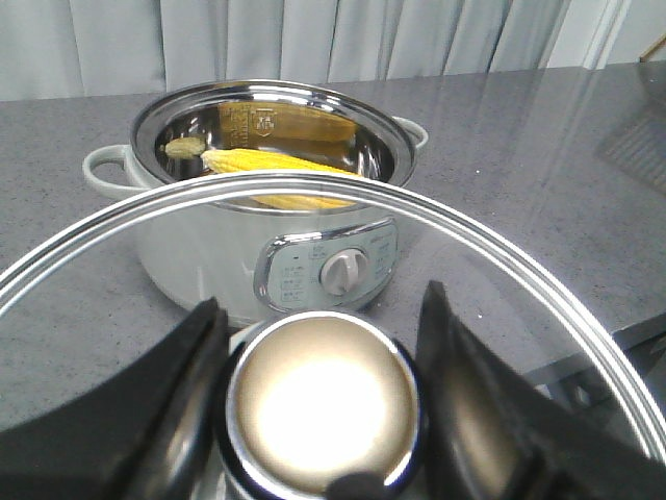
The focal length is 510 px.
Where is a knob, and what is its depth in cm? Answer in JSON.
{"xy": [346, 268], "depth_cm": 36.9}
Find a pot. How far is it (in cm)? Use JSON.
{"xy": [287, 260], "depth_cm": 35.6}
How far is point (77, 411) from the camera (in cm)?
7.1
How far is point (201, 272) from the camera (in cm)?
37.8
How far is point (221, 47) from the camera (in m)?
0.809
